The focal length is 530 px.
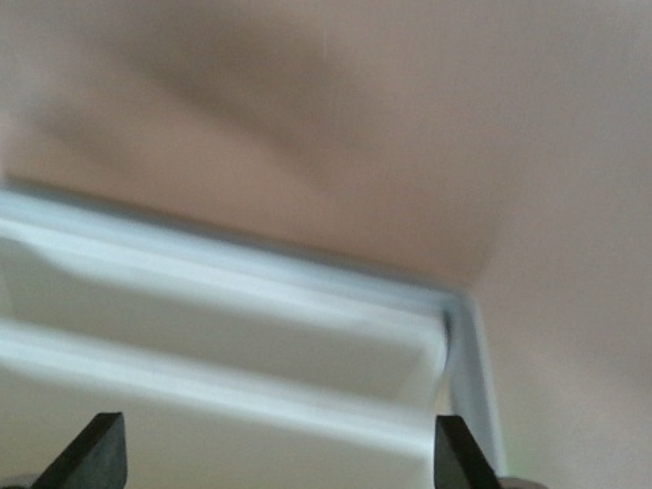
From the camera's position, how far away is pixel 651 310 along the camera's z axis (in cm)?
29.0

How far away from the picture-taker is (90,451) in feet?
0.41

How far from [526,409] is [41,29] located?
0.36m

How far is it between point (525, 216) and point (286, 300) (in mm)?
130

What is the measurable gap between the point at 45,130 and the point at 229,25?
0.11m

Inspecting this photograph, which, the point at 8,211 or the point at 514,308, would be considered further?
the point at 514,308

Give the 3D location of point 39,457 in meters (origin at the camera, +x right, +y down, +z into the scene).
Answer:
(-0.163, 0.121, 0.292)

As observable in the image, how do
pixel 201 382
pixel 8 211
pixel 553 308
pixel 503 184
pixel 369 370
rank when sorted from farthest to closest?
pixel 369 370, pixel 553 308, pixel 8 211, pixel 503 184, pixel 201 382

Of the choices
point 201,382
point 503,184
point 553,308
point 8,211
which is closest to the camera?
point 201,382

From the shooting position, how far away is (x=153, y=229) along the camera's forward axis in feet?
0.91

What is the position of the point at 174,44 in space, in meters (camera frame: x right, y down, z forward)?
(-0.064, -0.085, 0.220)

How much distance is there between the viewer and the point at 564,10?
0.20 metres

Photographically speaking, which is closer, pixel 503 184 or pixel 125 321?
pixel 503 184

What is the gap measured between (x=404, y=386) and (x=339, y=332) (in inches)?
2.49

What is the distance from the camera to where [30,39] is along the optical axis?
0.23 meters

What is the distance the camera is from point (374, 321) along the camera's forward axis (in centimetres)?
29.2

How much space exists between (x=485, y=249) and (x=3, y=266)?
0.857 feet

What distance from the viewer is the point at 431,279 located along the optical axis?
29.4cm

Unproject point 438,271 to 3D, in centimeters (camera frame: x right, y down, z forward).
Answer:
(6.1, 1.5, 29.0)

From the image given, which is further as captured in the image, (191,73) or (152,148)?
(152,148)

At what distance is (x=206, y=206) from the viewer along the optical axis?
27.7cm

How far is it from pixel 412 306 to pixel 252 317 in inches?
3.57

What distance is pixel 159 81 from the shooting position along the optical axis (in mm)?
232
